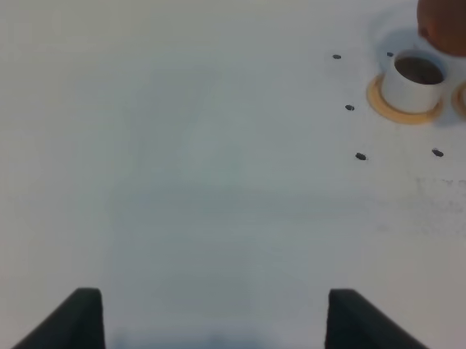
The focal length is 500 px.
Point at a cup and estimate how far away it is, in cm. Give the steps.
Pixel: (413, 84)
Edges: (404, 112), (424, 51)
Span in the image = √((424 − 404)² + (112 − 51)²) = 64 px
Real span ≈ 5.6 cm
Distance from the camera = focal length × real span ÷ span in the image = 500 × 5.6 ÷ 64 = 43.8 cm
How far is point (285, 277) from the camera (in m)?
0.34
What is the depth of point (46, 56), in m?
0.49
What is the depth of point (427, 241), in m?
0.36
